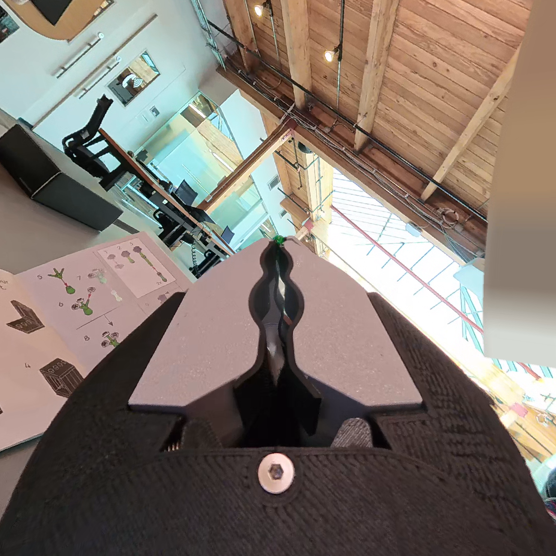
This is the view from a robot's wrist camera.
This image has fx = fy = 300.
1. Distance of point column 346, row 6 from camera < 1.8 m? (yes/no)
No
2. Would point column 426, row 69 be more than 6 m from the camera in this shot? (yes/no)
No
3. What is the direct line distance between point column 315, row 90 and point column 37, row 495, in m? Round it.
5.4 m
4. Along the viewing direction, how far away is point column 402, row 119, in m? Round it.
3.7 m
5. Which is farther out, point column 315, row 90 or point column 413, row 42?
Point column 315, row 90
6. Depth order question: does point column 325, row 350 come after point column 37, row 495 going away from the camera? (yes/no)
Yes
